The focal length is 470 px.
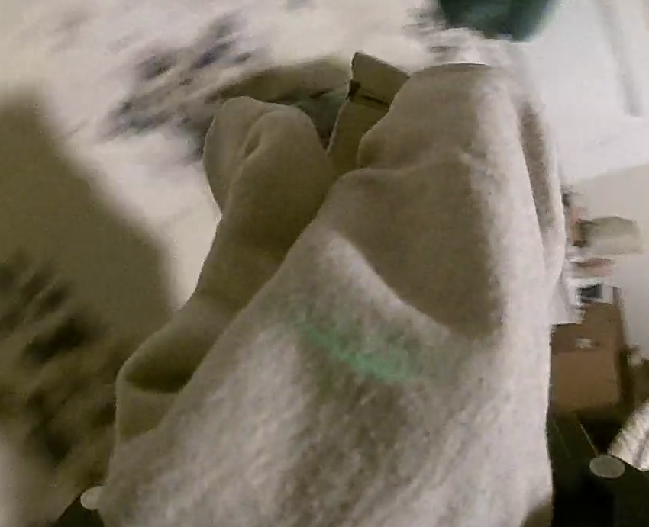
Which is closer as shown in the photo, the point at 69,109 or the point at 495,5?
the point at 69,109

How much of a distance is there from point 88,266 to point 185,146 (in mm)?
127

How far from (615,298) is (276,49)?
171.8 cm

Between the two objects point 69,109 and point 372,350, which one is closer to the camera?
point 372,350

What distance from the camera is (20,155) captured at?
0.25 meters

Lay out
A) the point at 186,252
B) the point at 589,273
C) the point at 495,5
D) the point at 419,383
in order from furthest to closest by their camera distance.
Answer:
the point at 589,273, the point at 495,5, the point at 186,252, the point at 419,383

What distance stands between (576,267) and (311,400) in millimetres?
1633

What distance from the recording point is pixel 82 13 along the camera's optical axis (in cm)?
28.1

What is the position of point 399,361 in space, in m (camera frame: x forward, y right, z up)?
(0.070, 0.011, -0.015)

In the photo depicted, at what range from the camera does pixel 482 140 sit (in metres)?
0.09

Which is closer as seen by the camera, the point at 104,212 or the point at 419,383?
the point at 419,383

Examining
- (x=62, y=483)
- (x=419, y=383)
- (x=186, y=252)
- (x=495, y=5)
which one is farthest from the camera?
(x=495, y=5)

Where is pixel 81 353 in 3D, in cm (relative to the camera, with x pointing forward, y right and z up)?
(27.7, -16.2, -5.8)

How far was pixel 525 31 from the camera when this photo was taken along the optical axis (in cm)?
92.2

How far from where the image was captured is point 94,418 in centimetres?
27.5

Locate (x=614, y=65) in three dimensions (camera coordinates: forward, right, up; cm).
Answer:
(110.1, 82.4, 59.2)

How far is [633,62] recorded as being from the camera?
1075 millimetres

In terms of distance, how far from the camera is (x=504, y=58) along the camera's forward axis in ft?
3.67

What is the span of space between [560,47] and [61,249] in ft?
4.39

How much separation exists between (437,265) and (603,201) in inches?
62.98

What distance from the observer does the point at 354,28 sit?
567 millimetres

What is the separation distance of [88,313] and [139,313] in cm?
4.0

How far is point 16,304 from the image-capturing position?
244 millimetres
